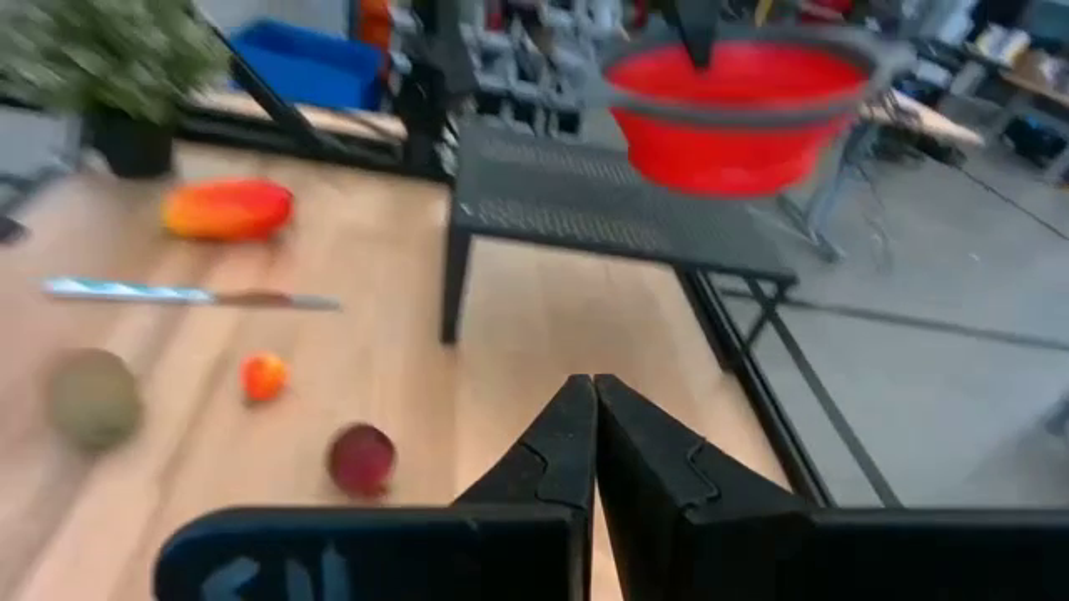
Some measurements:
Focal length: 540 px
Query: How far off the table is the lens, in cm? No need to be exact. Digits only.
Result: 36
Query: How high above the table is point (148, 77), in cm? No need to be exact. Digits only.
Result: 13
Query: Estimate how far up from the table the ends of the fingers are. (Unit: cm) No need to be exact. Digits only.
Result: 28
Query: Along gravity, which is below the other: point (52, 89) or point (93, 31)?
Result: point (52, 89)
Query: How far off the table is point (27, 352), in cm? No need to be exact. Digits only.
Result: 0
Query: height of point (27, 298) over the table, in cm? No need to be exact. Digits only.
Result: 0
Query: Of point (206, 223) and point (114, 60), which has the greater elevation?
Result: point (114, 60)
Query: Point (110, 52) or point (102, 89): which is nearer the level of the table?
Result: point (102, 89)
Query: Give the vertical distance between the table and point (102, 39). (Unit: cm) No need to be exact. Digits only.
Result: 16
